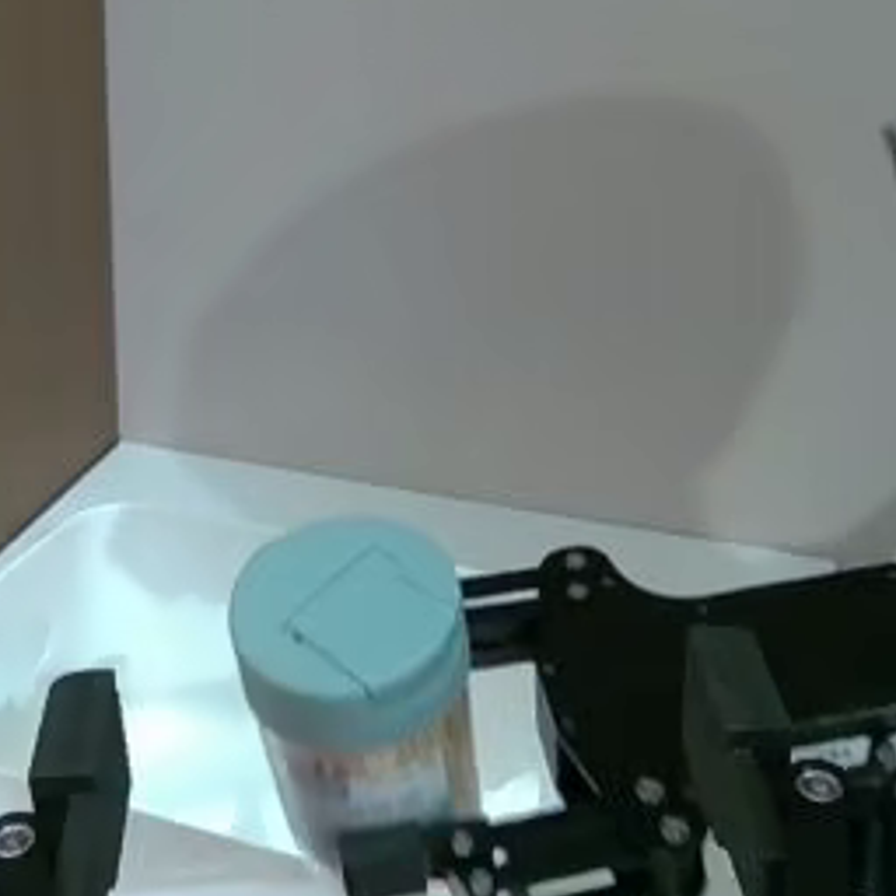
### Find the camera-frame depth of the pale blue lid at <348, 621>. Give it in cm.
29.5 cm

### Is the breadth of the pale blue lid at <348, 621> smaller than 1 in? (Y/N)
N

